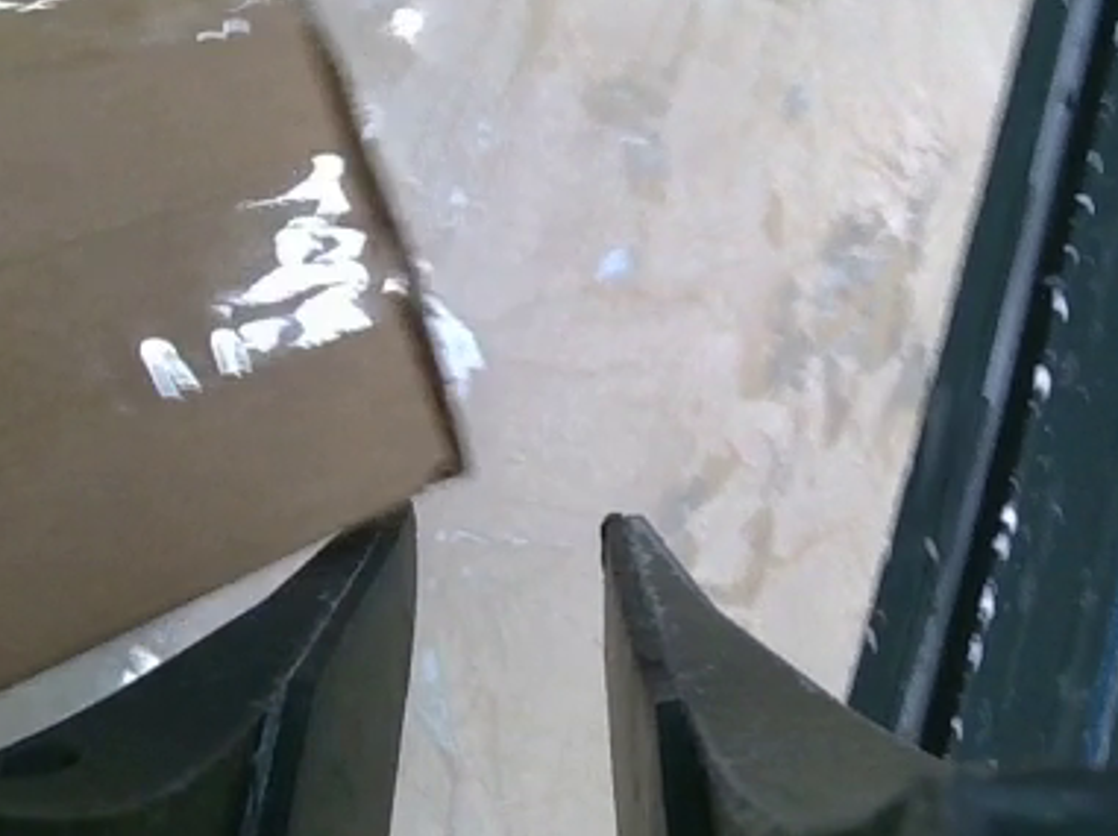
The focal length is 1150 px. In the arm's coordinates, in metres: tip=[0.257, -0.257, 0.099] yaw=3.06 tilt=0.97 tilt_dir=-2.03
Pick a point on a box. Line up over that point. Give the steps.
Box: at (19, 335)
Spot straight below the gripper: (308, 481)
Error right in the picture: about -0.059 m
Error up in the picture: about 0.024 m
Picture right, in the arm's axes = (cos(yaw), sin(yaw)) = (cos(3.06), sin(3.06)) = (-0.997, 0.082)
Picture up, in the arm's axes = (-sin(yaw), cos(yaw)) = (-0.082, -0.997)
Move = error right * picture right + error up * picture up = -0.059 * (-0.997, 0.082) + 0.024 * (-0.082, -0.997) = (0.057, -0.029) m
Goal = tip + move = (0.257, -0.257) + (0.057, -0.029) = (0.314, -0.286) m
Length of the move = sqrt(0.057^2 + (-0.029)^2) = 0.064 m
Lined up to begin with (within 0.02 m)? 0.064 >= 0.02, so no
